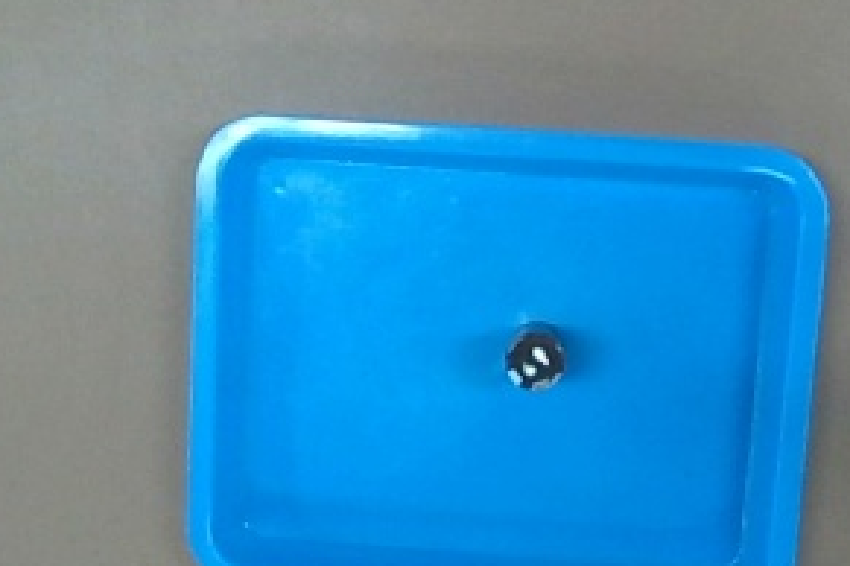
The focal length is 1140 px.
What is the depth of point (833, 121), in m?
0.618
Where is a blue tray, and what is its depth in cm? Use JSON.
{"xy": [375, 462], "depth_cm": 64.0}
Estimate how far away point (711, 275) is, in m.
0.626
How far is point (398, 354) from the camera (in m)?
0.633
